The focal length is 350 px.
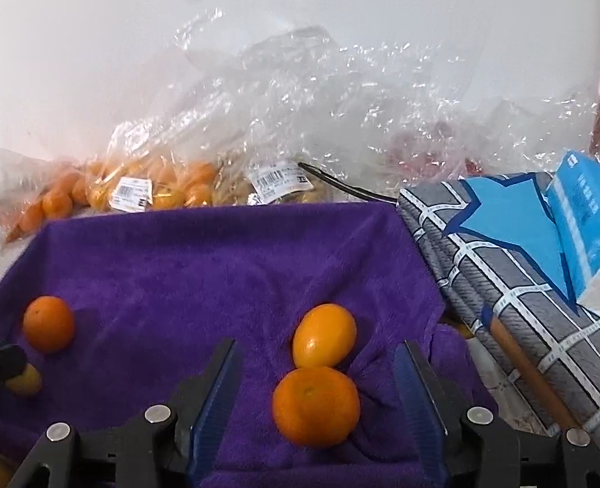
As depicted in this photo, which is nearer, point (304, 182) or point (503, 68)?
point (304, 182)

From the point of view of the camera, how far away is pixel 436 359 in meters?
0.161

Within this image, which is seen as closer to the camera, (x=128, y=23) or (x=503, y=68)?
(x=128, y=23)

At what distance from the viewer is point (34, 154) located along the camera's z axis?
0.409 metres

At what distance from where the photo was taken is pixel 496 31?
32.7 cm

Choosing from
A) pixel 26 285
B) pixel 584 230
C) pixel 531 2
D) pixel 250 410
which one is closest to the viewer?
pixel 250 410

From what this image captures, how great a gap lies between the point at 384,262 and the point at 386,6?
301 mm

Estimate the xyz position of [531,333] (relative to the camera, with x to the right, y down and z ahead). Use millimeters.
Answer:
(122, 46, 150)

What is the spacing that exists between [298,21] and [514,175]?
285 millimetres

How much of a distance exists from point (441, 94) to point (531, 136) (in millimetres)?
128

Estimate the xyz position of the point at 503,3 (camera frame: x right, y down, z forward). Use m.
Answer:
(0.247, -0.306, 0.304)

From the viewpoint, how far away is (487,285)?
0.589ft

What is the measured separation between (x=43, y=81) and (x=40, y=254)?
28.1 cm

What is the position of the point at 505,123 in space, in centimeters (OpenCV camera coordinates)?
(25.2, -15.3, 36.0)

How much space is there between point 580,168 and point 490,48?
0.216 m

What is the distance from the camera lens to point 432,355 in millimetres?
164

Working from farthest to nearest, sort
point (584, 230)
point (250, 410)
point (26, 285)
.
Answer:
point (26, 285) → point (584, 230) → point (250, 410)

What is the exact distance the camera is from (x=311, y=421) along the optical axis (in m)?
0.137

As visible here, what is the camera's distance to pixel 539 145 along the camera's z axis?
33.8 centimetres

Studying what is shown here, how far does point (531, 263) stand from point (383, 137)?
20.9cm

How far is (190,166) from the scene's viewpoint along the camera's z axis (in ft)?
1.143

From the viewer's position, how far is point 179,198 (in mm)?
328

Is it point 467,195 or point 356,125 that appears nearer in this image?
point 467,195
